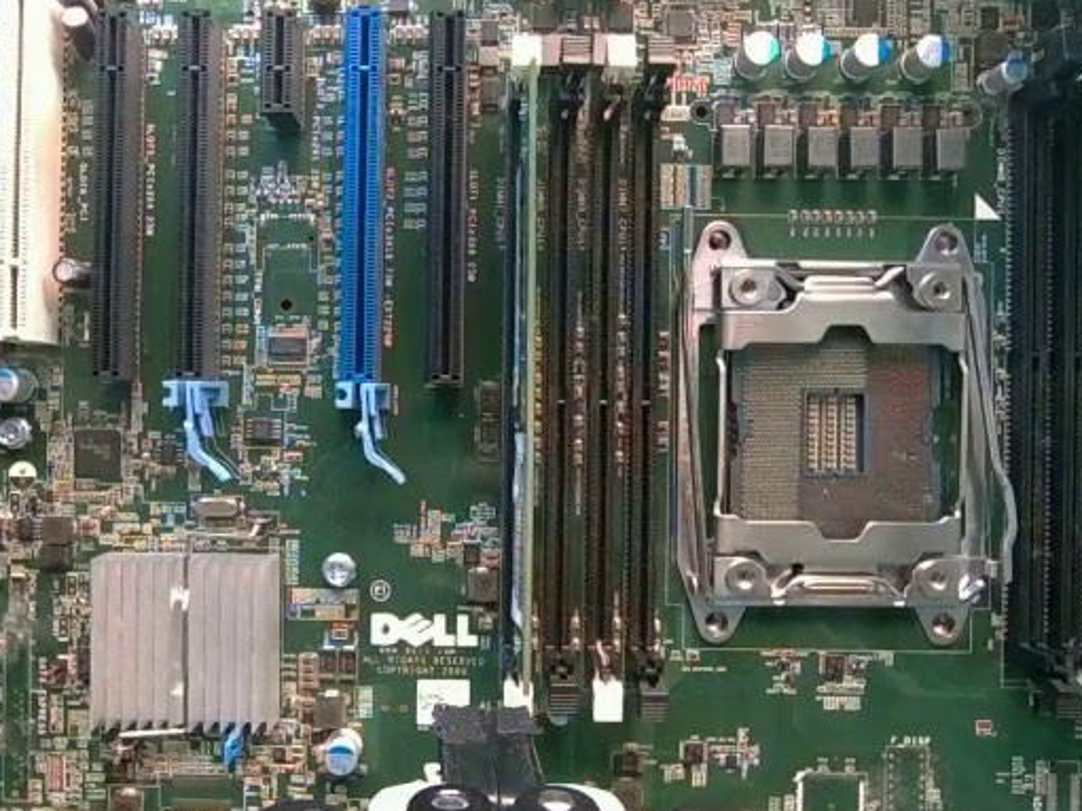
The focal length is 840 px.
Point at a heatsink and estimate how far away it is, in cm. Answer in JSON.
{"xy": [185, 636], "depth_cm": 20.2}
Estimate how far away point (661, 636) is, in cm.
20.7
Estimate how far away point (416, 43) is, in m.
0.210
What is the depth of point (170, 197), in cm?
21.1
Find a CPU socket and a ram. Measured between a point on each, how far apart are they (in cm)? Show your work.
CPU socket: pixel (833, 430), depth: about 20.5 cm
Ram: pixel (519, 380), depth: about 19.4 cm
Offset in the image plane: about 7.9 cm
Depth offset = 20.5 - 19.4 = 1.1 cm
Straight-line distance = sqrt(offset in the image plane^2 + depth offset^2) = sqrt(7.9^2 + 1.1^2) = 8.0 cm
